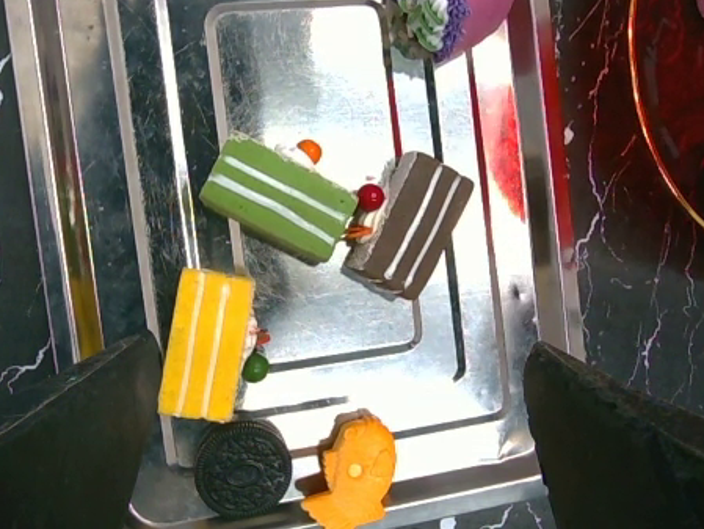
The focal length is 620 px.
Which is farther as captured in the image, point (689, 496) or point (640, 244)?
point (640, 244)

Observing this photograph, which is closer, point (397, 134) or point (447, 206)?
point (447, 206)

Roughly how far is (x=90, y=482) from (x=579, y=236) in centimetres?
28.7

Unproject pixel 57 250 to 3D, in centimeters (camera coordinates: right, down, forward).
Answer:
(-13.2, -0.6, 27.3)

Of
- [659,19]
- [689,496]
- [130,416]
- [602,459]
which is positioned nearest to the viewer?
[689,496]

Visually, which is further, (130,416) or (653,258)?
(653,258)

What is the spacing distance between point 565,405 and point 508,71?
24.4 cm

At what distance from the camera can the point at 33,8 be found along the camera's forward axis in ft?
0.883

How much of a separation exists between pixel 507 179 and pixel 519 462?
15.0 centimetres

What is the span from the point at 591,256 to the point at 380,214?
0.420 feet

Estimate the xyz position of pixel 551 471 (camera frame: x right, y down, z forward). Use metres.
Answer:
(0.041, 0.043, 0.126)

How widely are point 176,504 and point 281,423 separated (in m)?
0.063

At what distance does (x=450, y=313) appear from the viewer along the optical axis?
31.9 centimetres

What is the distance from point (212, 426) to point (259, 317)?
0.186 feet

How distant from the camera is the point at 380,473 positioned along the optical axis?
29.2cm

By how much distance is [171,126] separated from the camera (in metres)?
0.289

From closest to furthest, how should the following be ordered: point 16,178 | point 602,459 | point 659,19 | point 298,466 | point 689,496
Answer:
point 689,496, point 602,459, point 16,178, point 298,466, point 659,19

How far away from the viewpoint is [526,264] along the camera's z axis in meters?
0.327

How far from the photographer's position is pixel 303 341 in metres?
0.304

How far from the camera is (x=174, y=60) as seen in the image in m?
0.289

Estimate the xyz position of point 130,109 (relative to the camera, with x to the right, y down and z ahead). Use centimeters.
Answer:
(-10.3, -7.2, 28.5)

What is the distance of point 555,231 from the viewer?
32.3cm

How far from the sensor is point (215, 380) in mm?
266
